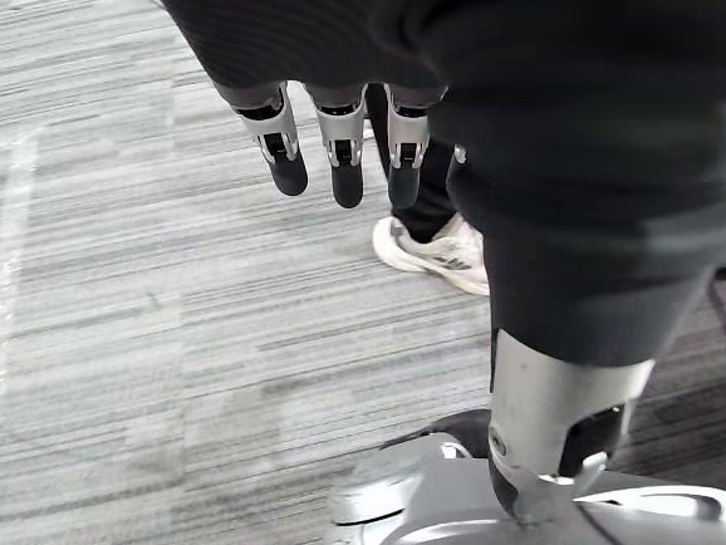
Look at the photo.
Q1. Between the point at (199,229) and the point at (395,315), which is at greater depth?
A1. the point at (199,229)

Q2. Between the point at (173,152) and the point at (0,492), which is at greater depth?
A2. the point at (173,152)

Q3. Between the point at (166,168) and the point at (499,34), which is at greater depth?
A3. the point at (166,168)

Q4. So how far is the point at (166,168) from the point at (239,240)?
A4. 22 centimeters

